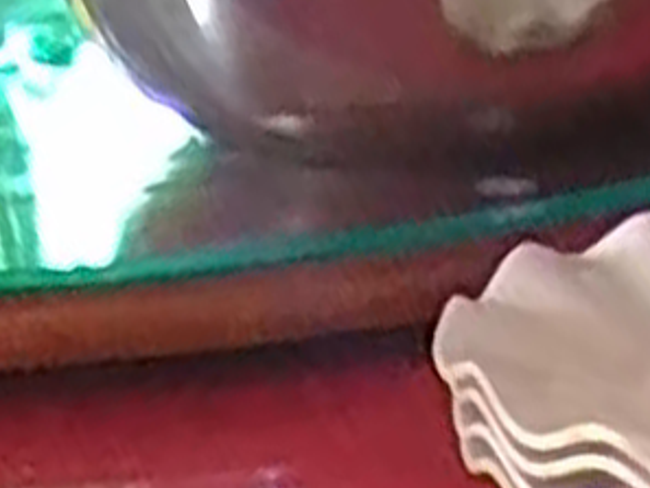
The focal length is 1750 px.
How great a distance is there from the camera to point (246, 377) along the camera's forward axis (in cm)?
61.6

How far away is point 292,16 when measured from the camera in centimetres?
58.1

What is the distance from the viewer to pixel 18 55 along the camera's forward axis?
0.867 metres

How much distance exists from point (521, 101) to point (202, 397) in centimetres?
15.4

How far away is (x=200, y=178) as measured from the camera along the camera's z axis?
718 millimetres

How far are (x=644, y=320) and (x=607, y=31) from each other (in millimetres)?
132

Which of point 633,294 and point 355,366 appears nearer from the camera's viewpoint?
point 633,294

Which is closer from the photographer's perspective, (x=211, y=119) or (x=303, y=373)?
(x=303, y=373)

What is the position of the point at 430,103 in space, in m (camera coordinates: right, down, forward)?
(0.037, -0.049, 0.607)

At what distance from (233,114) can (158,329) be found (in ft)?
0.436

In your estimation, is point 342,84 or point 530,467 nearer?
point 530,467

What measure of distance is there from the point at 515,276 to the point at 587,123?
0.466ft

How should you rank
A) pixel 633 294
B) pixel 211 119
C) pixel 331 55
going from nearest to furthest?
pixel 633 294 → pixel 331 55 → pixel 211 119

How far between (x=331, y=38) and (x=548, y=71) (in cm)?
8.0

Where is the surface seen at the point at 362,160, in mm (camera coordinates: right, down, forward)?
(14, -31, 657)

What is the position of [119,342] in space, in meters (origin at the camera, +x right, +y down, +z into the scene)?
(-0.066, 0.032, 0.571)

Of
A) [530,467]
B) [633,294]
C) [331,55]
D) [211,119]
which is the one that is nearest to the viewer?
[530,467]

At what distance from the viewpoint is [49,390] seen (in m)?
0.606

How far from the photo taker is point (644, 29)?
60.8 centimetres

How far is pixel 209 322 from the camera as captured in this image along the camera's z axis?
1.870ft

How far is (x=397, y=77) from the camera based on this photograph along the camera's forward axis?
0.592 m

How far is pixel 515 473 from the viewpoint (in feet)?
1.374

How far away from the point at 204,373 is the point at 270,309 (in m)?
0.047
